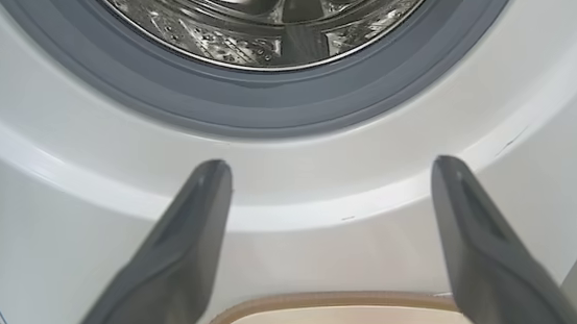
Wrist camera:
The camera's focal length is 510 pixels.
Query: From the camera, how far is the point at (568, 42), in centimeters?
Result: Close to 31.6 cm.
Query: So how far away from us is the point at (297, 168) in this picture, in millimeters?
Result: Estimated at 411 mm.
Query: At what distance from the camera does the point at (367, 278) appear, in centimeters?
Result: Approximately 47.0 cm.
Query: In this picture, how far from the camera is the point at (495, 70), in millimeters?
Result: 339 mm, roughly.
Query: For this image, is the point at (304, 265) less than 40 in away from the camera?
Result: yes
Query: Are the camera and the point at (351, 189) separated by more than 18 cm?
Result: yes
